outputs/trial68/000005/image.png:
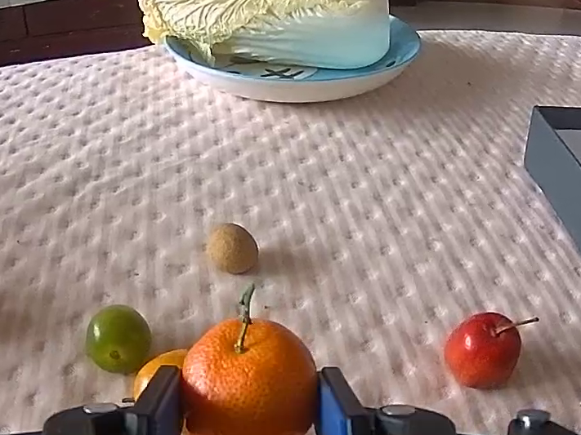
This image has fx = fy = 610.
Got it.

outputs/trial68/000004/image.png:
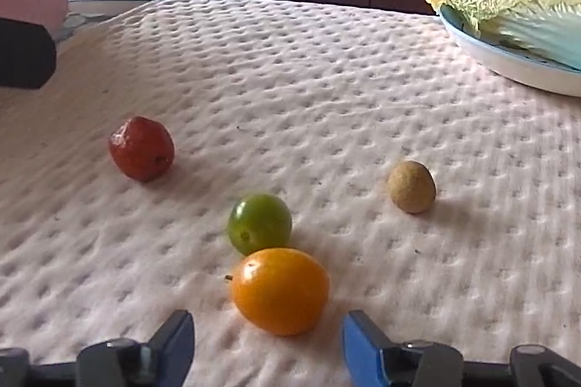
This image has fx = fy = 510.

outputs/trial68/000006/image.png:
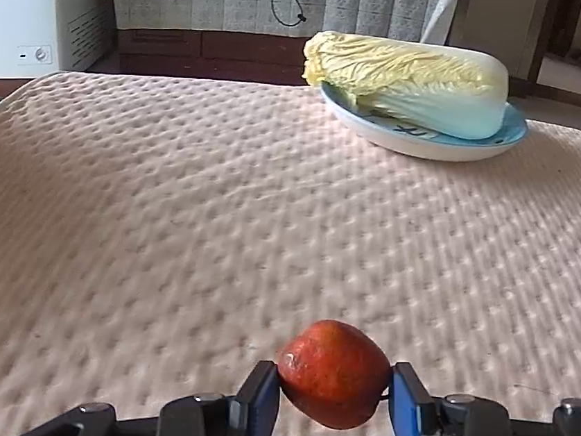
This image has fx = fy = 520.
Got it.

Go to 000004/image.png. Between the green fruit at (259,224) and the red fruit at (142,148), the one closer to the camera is the green fruit.
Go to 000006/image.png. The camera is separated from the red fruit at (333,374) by 137 mm.
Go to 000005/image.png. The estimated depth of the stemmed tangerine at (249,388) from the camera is 140 mm.
